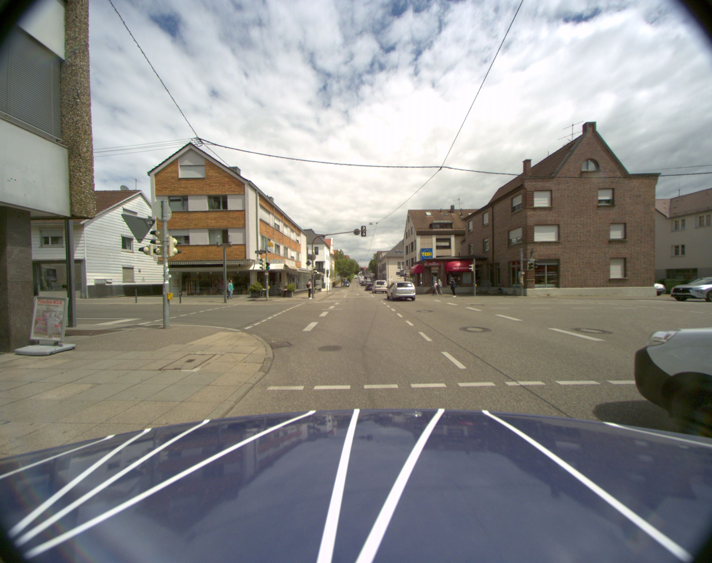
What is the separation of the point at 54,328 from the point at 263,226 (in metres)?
20.0

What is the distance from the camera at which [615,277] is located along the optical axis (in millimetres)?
21297

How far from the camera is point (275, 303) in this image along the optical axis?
17444 millimetres

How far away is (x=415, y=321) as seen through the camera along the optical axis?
9.83m

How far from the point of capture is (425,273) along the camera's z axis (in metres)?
29.8

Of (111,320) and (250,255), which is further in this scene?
(250,255)

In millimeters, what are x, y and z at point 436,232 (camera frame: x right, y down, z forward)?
(13798, -8883, 43374)

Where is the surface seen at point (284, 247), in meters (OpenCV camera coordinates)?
(-8.94, -4.49, 30.82)

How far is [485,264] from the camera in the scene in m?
28.2

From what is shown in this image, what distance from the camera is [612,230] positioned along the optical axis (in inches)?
834

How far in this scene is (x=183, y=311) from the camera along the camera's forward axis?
1338 centimetres

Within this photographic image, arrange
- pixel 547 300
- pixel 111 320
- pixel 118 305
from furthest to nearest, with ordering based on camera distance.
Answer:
1. pixel 547 300
2. pixel 118 305
3. pixel 111 320

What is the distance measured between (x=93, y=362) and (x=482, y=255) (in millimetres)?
31656

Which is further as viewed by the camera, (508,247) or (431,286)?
(431,286)

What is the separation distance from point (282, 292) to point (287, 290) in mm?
1189

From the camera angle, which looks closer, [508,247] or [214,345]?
[214,345]

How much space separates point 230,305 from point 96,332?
352 inches

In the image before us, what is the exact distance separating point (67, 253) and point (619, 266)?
34.2 metres

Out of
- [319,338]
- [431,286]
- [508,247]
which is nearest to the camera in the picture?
[319,338]

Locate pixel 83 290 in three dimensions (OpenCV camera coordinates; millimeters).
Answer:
(-21367, 503, 19540)

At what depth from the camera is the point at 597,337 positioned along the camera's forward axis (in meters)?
7.02

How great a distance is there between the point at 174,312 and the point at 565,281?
28548 mm

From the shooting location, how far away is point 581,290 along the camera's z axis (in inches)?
833
